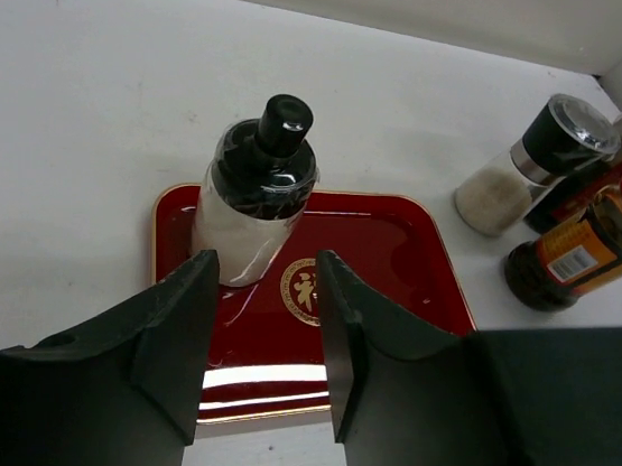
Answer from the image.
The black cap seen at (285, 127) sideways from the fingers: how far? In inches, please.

Right: 0.3 inches

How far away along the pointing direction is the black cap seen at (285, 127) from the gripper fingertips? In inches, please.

3.2 inches

